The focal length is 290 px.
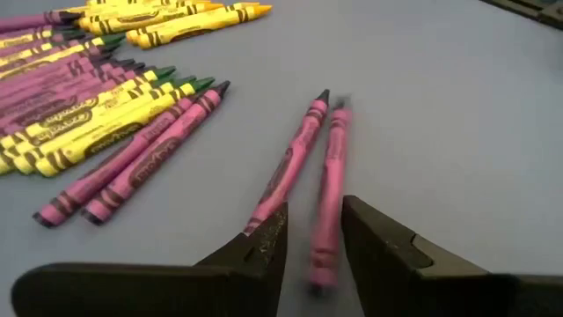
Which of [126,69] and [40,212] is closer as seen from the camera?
[40,212]

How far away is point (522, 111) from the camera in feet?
0.45

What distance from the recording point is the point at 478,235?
0.10 metres

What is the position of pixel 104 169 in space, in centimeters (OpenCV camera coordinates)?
(-7.7, 0.3, 12.1)

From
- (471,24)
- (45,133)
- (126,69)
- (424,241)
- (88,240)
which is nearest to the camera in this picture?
(424,241)

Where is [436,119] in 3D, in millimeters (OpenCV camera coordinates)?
(74, -20, 138)

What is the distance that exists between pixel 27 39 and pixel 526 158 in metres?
0.29

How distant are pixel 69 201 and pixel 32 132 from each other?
51 millimetres

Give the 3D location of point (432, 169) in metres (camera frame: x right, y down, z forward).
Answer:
(0.063, 0.003, 0.121)

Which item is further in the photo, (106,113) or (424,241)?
(106,113)

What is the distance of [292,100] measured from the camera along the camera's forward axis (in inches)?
5.89

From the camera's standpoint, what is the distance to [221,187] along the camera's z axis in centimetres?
12.0

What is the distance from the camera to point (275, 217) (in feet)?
0.28

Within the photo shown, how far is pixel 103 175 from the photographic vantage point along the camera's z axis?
120mm

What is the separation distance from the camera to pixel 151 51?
7.22 inches

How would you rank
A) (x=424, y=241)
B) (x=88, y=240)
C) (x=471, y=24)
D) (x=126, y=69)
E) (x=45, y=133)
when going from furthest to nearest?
(x=471, y=24)
(x=126, y=69)
(x=45, y=133)
(x=88, y=240)
(x=424, y=241)

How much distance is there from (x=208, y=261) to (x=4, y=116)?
0.512 ft

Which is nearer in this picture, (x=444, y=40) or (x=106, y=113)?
(x=106, y=113)

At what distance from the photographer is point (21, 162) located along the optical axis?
12.5cm

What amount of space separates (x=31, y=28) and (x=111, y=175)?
0.16 meters

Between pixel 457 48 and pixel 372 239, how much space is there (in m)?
0.15

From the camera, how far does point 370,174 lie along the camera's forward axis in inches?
4.74

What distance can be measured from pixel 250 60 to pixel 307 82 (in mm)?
40
